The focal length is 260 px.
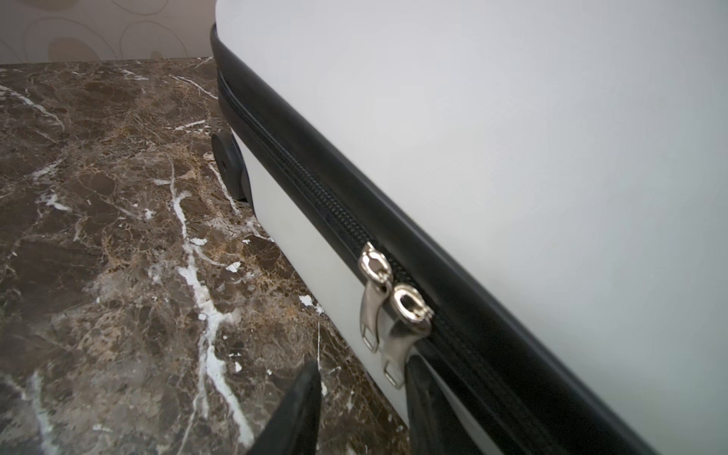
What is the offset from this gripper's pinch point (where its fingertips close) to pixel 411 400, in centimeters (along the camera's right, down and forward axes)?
(1.5, 0.1, -1.4)

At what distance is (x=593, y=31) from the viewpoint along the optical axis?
1.84 inches

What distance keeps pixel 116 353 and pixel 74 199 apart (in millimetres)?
149

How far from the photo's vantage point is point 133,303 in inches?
6.67

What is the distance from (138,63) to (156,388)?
1.597 feet

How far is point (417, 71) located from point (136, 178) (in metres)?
0.291

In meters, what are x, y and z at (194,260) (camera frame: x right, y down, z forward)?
(-0.131, 0.025, 0.199)

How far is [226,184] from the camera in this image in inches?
9.59

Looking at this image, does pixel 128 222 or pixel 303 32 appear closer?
pixel 303 32

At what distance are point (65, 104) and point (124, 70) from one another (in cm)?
11.9

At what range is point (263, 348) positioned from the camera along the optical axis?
166 mm

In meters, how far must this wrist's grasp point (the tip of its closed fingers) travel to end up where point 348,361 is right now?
0.084

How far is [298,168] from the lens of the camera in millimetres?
102

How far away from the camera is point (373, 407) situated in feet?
0.512

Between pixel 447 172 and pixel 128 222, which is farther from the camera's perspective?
pixel 128 222

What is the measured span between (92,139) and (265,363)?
299 mm

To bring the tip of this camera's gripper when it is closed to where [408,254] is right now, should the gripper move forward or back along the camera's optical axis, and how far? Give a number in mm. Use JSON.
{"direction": "back", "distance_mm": 21}

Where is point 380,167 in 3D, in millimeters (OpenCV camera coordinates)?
(5, -16, 76)

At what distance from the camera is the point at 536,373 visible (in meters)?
0.058

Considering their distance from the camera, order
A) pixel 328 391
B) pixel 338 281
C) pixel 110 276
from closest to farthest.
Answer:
pixel 338 281, pixel 328 391, pixel 110 276

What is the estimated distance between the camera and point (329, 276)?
0.126 meters

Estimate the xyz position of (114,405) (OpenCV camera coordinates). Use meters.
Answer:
(-0.131, 0.089, 0.135)

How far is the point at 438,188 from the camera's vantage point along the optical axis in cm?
6.6

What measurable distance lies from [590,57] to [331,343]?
178 mm

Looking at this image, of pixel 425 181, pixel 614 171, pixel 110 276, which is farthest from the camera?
pixel 110 276

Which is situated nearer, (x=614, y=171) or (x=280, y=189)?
(x=614, y=171)

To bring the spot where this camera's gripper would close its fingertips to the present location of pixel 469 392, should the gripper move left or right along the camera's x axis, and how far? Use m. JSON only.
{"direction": "right", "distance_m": 0.029}
